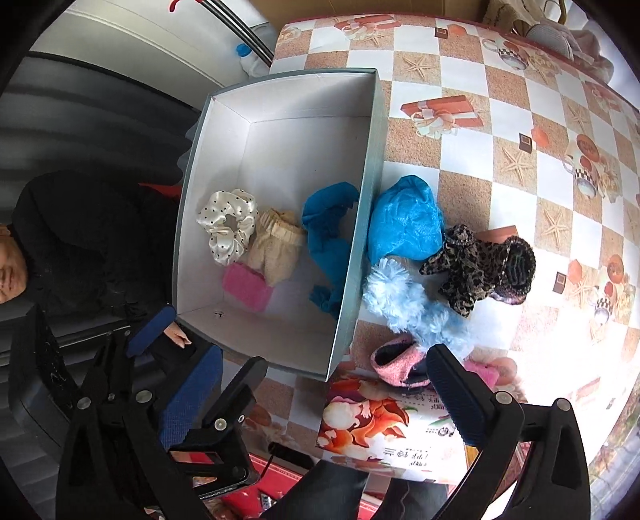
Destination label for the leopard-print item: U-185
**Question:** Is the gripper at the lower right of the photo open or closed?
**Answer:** The gripper at the lower right is open.

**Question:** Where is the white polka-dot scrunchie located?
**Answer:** The white polka-dot scrunchie is inside the open box.

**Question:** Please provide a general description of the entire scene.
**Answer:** An open box holding several soft fabric items rests on a table covered with a checked, seashore-patterned cloth. More fabric items, including blue and leopard-print pieces, lie on the table beside the box, near a colorful printed package. A person in dark clothing is visible at the left, and black gripper parts appear along the lower edge.

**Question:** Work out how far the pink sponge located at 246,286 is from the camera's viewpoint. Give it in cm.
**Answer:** 31.1 cm

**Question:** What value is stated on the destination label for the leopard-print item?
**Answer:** U-185

